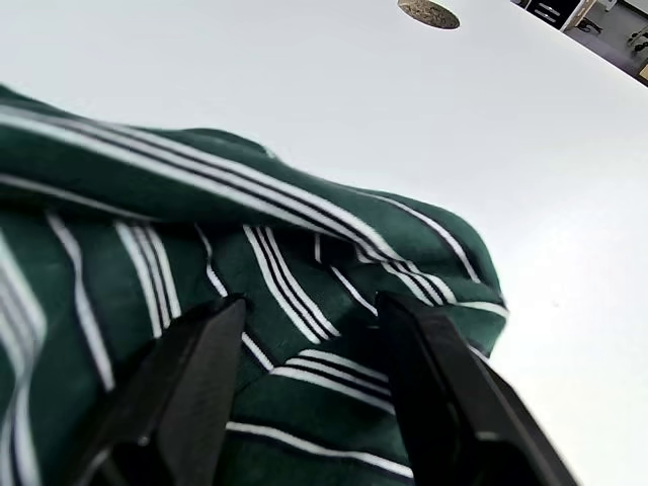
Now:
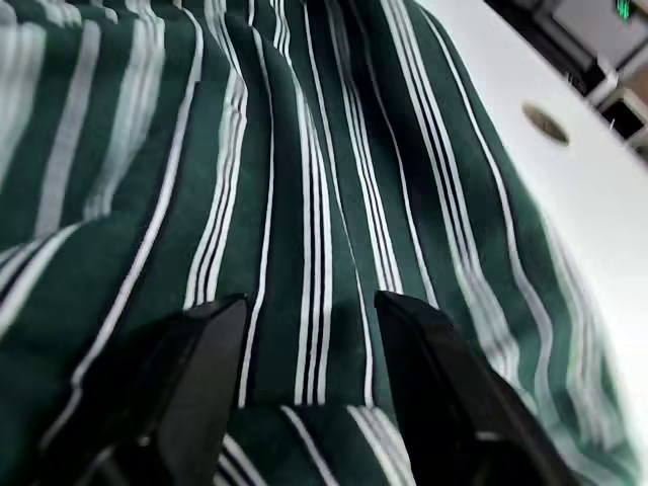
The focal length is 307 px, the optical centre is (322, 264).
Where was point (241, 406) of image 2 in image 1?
[107, 389]
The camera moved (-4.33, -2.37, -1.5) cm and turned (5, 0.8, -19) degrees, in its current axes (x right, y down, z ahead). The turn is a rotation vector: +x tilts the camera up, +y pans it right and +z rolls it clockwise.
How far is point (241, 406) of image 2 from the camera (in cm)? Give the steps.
Same point in image 1: (107, 389)
Lens distortion: small
Corrected for the turn = (107, 389) rotated by (-5, -0.8, 19) degrees = (59, 340)
Parallax in x = 59 - 241 = -182 px
Pixels from centre = 59 - 322 = -263 px
Depth = (focal length · move right - pixels from centre · move ahead) / parallax = (307 · (-4.33) - (-263) · (-1.5)) / (-182) = (-1329.31 - 394.5) / (-182) = -1723.81 / (-182) = 9.5 cm
